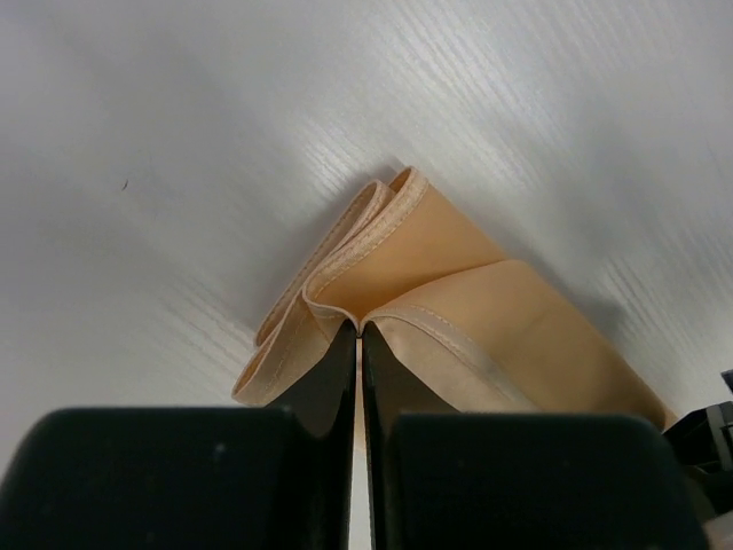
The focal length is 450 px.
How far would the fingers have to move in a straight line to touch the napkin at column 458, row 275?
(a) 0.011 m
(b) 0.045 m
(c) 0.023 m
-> (b) 0.045 m
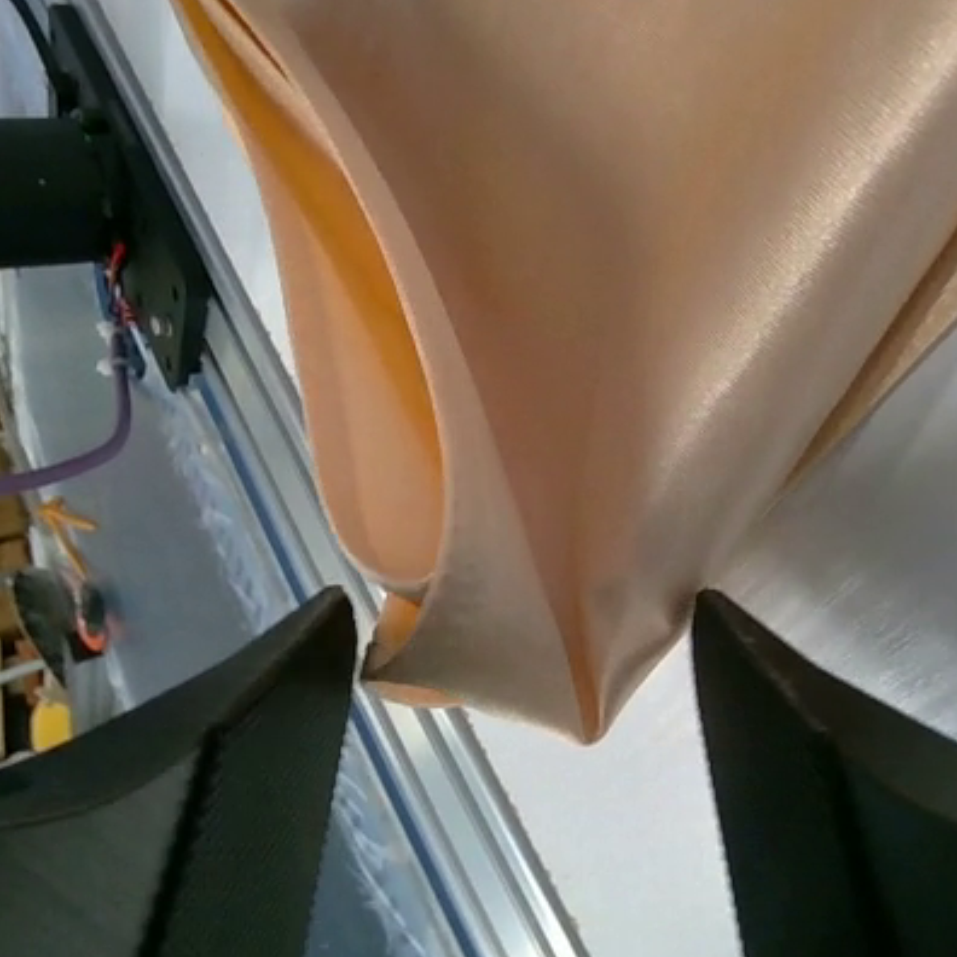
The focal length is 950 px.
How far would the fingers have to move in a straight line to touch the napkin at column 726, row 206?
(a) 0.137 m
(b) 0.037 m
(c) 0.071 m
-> (c) 0.071 m
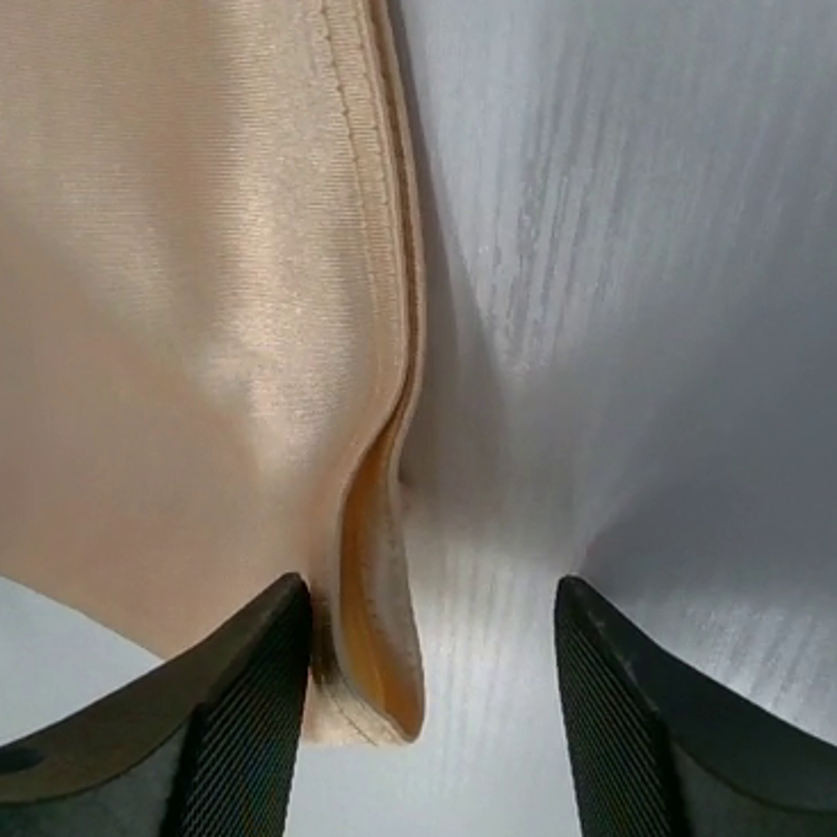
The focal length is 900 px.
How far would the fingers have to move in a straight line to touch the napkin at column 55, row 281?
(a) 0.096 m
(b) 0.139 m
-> (a) 0.096 m
